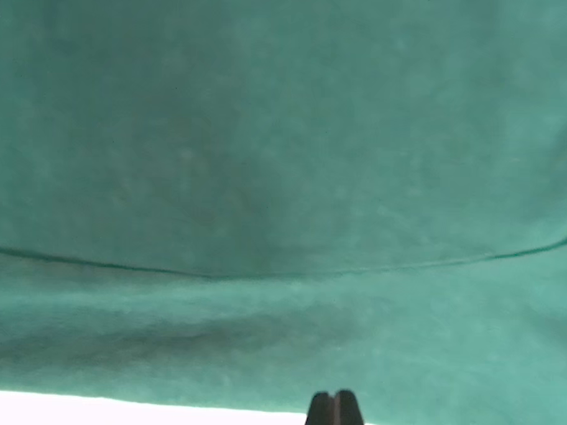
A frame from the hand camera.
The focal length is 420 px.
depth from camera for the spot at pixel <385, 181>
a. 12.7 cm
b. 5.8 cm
a
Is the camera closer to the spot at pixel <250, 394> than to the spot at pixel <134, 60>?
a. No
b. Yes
a
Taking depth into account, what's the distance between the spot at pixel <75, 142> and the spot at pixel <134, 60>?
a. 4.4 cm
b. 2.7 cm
b
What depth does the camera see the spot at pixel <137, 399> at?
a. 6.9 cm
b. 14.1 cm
b
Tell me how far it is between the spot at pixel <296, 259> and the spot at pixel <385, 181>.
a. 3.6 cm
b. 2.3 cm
a
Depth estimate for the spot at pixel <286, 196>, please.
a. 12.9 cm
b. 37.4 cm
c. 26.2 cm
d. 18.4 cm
a
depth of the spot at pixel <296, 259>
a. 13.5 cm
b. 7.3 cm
a
